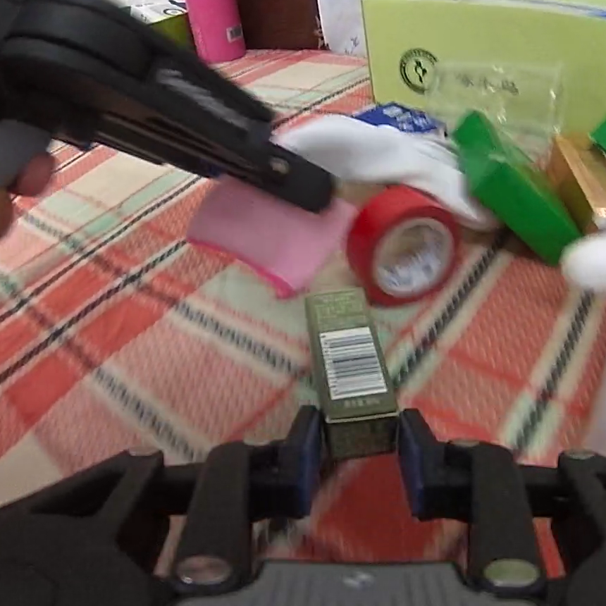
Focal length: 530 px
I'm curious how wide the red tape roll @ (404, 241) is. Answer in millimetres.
46 millimetres
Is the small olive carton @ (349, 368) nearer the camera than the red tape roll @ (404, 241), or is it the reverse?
the small olive carton
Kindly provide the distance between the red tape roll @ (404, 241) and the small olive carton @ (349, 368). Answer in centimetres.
8.6 centimetres
